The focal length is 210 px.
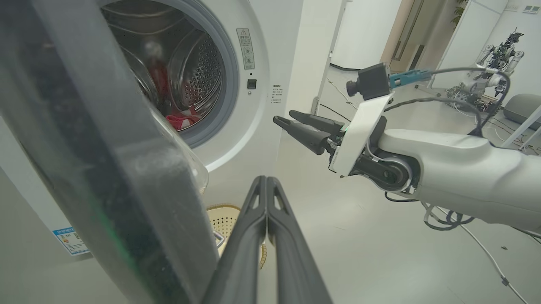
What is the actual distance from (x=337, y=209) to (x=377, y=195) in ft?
0.765

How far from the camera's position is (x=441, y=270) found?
64.1cm

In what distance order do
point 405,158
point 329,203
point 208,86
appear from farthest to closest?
1. point 329,203
2. point 208,86
3. point 405,158

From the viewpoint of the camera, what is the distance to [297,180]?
92.8cm

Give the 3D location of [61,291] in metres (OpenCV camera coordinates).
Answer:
(-0.515, 0.357, 0.470)

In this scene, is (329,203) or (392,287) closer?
(392,287)

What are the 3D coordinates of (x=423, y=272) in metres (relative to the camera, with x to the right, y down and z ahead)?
(0.482, 0.391, 0.625)

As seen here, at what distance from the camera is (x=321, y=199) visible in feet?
2.780

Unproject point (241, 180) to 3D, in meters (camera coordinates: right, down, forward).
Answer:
(-0.083, 0.098, 0.603)

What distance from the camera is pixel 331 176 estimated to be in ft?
3.207

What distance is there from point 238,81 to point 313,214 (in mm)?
565

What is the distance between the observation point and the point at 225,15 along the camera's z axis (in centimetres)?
36.7

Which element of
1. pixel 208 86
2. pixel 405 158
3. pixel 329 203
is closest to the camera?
pixel 405 158

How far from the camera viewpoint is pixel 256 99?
1.614 ft

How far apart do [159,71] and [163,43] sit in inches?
2.48

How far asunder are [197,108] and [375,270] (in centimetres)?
68.4

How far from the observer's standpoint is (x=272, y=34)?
0.412 meters

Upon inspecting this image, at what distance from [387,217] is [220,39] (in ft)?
2.795

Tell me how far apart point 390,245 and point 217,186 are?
2.025 ft

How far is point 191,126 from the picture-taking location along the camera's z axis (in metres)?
0.518

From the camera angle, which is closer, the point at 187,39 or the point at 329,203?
the point at 187,39

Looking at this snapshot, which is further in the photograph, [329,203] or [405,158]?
[329,203]

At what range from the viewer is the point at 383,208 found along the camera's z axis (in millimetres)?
850
